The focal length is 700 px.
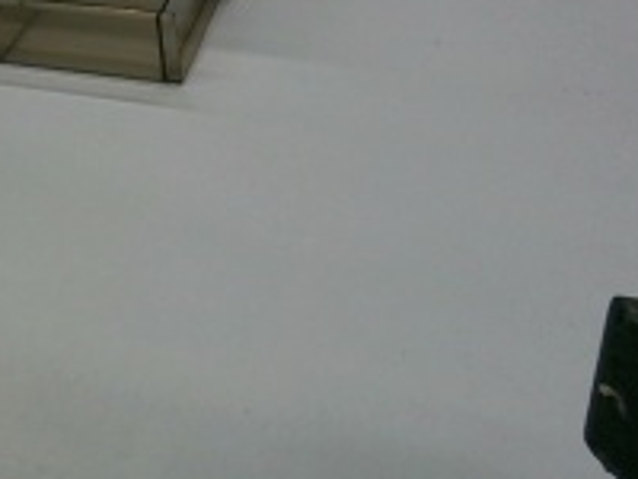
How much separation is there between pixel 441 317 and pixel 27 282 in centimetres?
12.0

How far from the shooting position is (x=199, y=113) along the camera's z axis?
25.6cm

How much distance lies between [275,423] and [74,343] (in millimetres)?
60

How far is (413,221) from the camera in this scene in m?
0.226

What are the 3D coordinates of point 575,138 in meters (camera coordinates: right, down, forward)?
(0.085, -0.034, 0.259)

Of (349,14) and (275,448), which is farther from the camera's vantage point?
(349,14)

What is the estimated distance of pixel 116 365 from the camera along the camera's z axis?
18.0 centimetres

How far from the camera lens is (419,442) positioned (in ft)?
0.572

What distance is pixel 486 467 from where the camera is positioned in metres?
0.171

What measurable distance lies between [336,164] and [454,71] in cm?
7.2

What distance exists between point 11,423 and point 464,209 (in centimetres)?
15.0

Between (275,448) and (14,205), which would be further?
(14,205)

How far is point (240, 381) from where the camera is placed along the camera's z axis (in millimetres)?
181

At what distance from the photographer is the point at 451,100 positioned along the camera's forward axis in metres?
0.270

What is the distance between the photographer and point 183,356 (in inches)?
7.24

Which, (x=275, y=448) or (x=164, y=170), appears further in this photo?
(x=164, y=170)

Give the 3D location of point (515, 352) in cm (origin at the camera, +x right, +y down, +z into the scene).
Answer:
(5.1, 3.0, 19.5)

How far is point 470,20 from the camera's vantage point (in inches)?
12.15

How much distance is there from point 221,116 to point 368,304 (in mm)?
97

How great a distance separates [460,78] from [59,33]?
0.507ft

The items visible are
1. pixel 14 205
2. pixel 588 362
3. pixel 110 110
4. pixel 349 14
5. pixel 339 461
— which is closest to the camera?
pixel 339 461

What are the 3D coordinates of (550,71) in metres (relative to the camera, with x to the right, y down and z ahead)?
(0.085, -0.063, 0.286)

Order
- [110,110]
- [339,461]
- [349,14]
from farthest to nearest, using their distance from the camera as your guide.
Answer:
[349,14]
[110,110]
[339,461]
